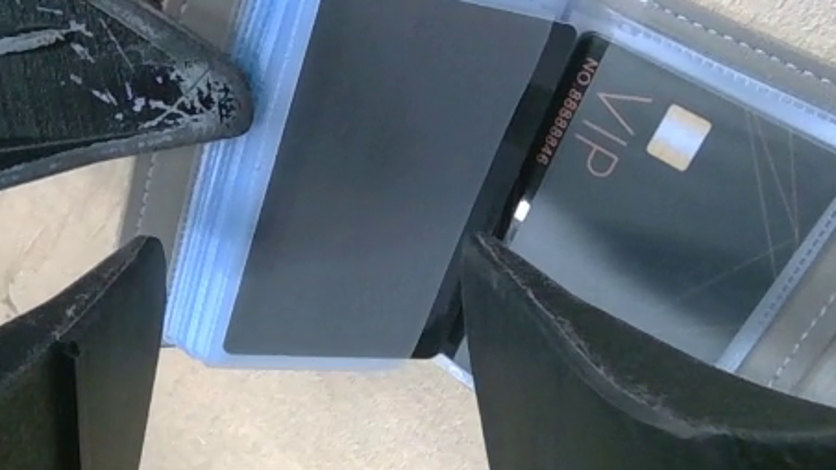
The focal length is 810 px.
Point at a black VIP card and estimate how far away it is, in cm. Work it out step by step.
Location: (677, 193)
Endpoints: (537, 139), (787, 264)
Size in pixels = √((787 - 537)² + (264 - 139)²) = 280 px
Real size ≈ 5.3 cm
Distance from the camera = focal length · real size / size in pixels = 810 · 5.3 / 280 = 15.3 cm
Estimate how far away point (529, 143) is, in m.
0.174
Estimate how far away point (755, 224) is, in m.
0.153
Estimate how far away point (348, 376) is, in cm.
23.0
